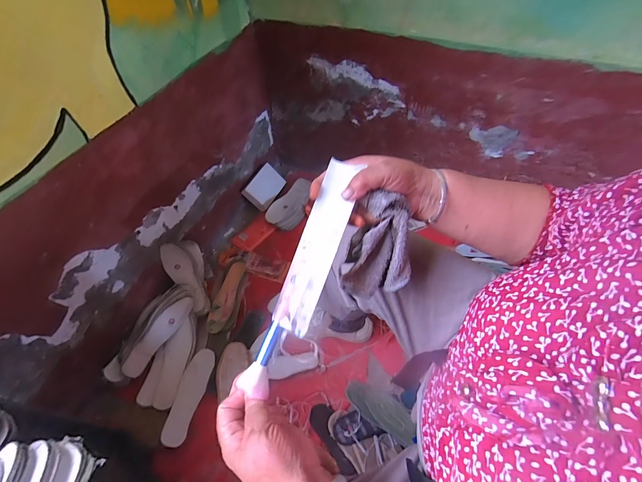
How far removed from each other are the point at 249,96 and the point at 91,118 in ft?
1.720

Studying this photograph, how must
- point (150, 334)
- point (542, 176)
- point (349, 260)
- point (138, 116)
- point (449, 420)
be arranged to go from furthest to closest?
point (542, 176) > point (150, 334) > point (138, 116) > point (349, 260) > point (449, 420)

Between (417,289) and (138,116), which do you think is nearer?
(417,289)

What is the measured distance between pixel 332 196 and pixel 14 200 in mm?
539

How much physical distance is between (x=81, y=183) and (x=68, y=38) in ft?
0.804

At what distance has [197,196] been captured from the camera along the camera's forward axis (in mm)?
922

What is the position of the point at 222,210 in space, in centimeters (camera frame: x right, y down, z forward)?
(-34.0, -10.6, 109.7)

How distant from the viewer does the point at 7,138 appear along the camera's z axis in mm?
496

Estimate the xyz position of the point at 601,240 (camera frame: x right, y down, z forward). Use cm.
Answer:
(21.4, -0.1, 24.3)

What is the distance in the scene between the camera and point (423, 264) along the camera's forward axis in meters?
0.463

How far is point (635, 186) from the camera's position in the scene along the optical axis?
243 millimetres

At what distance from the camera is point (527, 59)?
2.311 ft

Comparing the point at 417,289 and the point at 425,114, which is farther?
the point at 425,114

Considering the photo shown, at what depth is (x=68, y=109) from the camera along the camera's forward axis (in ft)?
1.813

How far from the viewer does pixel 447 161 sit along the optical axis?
37.35 inches

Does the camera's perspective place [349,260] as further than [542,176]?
No

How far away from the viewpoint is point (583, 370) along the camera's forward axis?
196 mm

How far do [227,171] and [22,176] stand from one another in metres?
0.546

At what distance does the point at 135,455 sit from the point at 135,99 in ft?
2.397

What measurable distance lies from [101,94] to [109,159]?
4.72 inches

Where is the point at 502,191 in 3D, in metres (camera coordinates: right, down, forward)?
(0.212, -0.058, 0.372)

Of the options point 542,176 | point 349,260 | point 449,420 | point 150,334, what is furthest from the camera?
point 542,176

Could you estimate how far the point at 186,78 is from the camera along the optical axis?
2.582 feet
